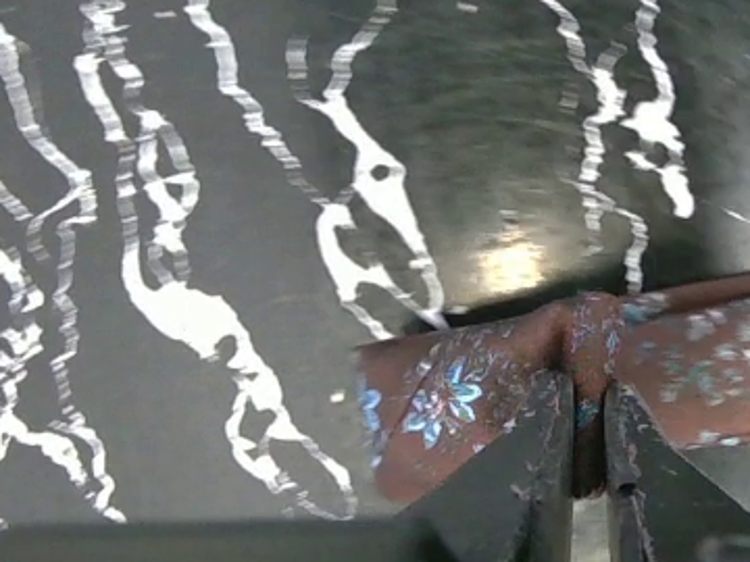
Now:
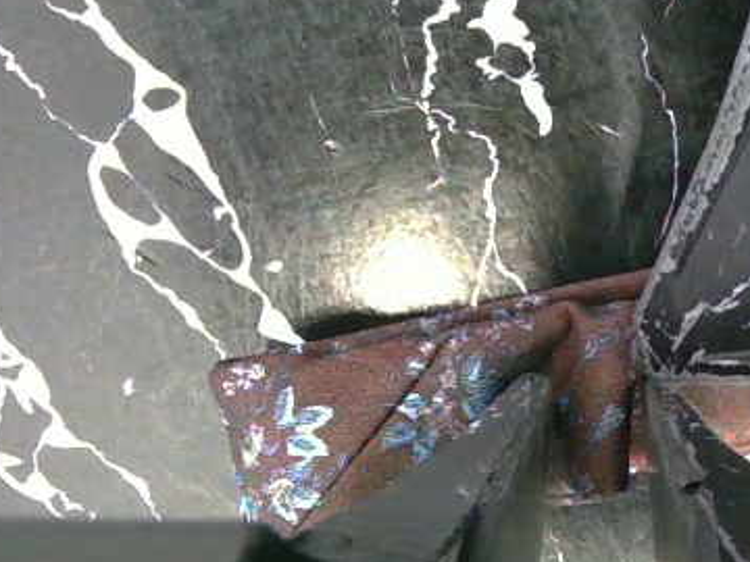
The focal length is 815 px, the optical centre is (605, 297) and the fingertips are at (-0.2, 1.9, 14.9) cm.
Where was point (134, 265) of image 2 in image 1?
[349, 301]
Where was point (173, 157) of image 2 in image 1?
[384, 219]
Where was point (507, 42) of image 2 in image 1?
[659, 141]
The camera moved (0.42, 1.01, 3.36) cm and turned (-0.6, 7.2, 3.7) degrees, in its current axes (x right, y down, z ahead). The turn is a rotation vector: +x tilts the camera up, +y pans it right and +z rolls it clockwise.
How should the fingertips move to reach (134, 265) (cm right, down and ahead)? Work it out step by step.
Same point in image 1: (349, 301)
Lens distortion: small
Without the rotation = (349, 301) rotated by (0.6, -7.2, -3.7) degrees = (232, 313)
Shift in x = 232 - 134 = 98 px
Pixels from centre = 232 - 605 = -373 px
Depth = (focal length * move right - pixels from centre * move ahead) / shift = (815 * 0.42 - (-373) * 3.36) / 98 = (342.3 - (-1253.28)) / 98 = 1595.58 / 98 = 16.3 cm
Right of the camera = (x - centre x) * depth / focal length = (134 - 605) * 16.3 / 815 = -9.4 cm
Down from the camera = (y - centre y) * depth / focal length = (265 - 297) * 16.3 / 815 = -0.6 cm
Offset = (right, down, depth) - fingertips = (-9.4, -0.6, 16.3) - (-0.2, 1.9, 14.9) = (-9.2, -2.5, 1.4) cm
Would the fingertips close on that exact spot? no
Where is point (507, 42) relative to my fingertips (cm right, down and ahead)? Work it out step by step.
Same point in image 1: (659, 141)
Lens distortion: small
Without the rotation = (659, 141) rotated by (0.6, -7.2, -3.7) degrees = (546, 132)
Shift in y = 132 - 42 = 90 px
Pixels from centre = 132 - 297 = -165 px
Depth = (focal length * move down - pixels from centre * move ahead) / shift = (815 * 1.01 - (-165) * 3.36) / 90 = (823.15 - (-554.4)) / 90 = 1377.55 / 90 = 15.3 cm
Right of the camera = (x - centre x) * depth / focal length = (507 - 605) * 15.3 / 815 = -1.8 cm
Down from the camera = (y - centre y) * depth / focal length = (42 - 297) * 15.3 / 815 = -4.8 cm
Offset = (right, down, depth) - fingertips = (-1.8, -4.8, 15.3) - (-0.2, 1.9, 14.9) = (-1.6, -6.7, 0.4) cm
Would the fingertips close on that exact spot? no
